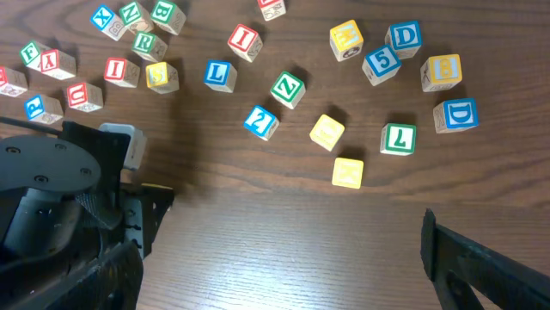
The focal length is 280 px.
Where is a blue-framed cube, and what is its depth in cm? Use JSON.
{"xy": [220, 73], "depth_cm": 34.4}
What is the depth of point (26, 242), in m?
0.167
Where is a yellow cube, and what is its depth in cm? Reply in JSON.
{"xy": [346, 175], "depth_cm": 30.7}
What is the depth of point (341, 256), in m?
0.328
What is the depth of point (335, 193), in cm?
33.6
